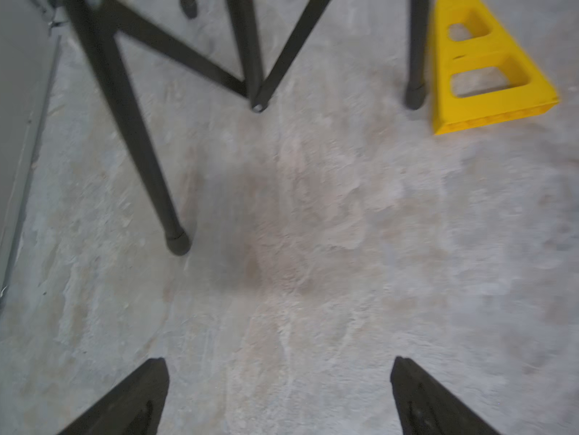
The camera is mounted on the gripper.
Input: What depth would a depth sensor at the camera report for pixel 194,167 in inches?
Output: 8.7
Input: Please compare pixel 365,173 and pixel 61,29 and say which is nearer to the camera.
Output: pixel 365,173
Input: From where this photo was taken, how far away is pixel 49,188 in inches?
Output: 8.8
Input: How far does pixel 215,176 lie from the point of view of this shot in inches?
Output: 8.6
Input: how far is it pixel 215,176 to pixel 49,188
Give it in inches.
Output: 6.3
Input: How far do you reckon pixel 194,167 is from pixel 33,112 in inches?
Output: 7.5
